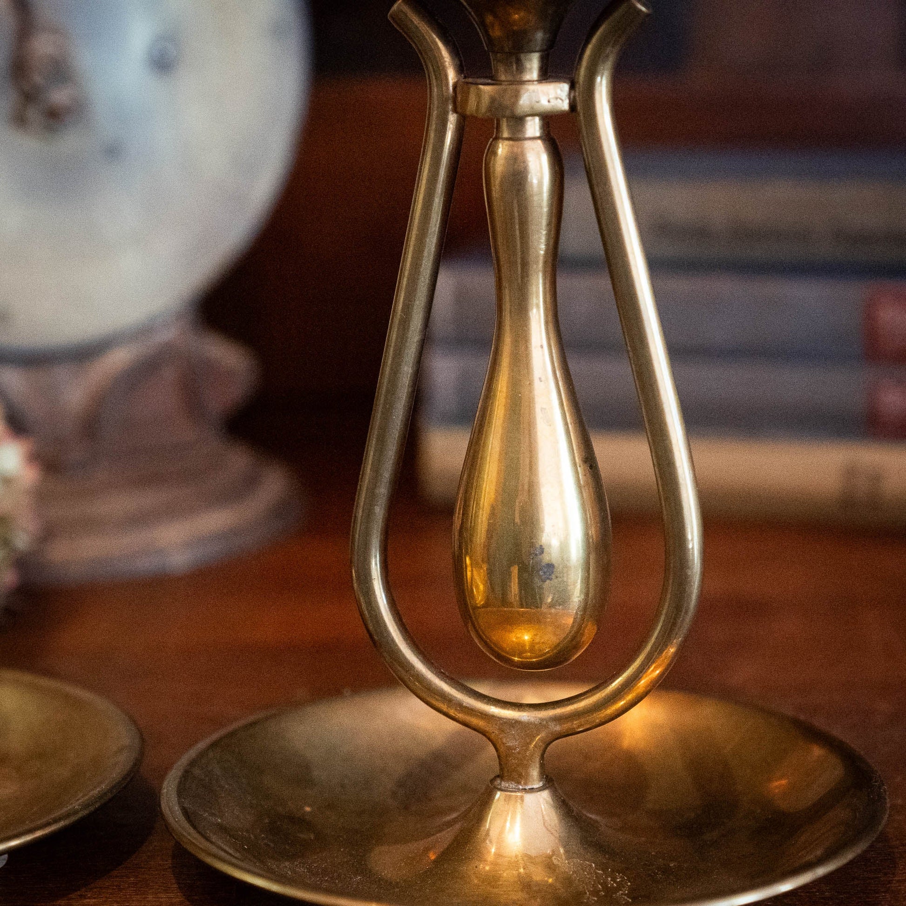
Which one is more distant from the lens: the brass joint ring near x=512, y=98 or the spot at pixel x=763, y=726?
My answer is the spot at pixel x=763, y=726.
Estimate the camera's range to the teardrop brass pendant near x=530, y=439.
38.3 centimeters.
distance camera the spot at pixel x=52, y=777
Roughly 42.0 centimeters from the viewpoint.
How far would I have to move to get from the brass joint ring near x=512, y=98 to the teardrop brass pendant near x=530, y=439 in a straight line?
My estimate is 6.1 centimeters.
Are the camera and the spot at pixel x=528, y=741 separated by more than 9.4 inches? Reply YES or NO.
YES.
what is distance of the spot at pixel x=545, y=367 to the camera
That's 38.5 centimeters.
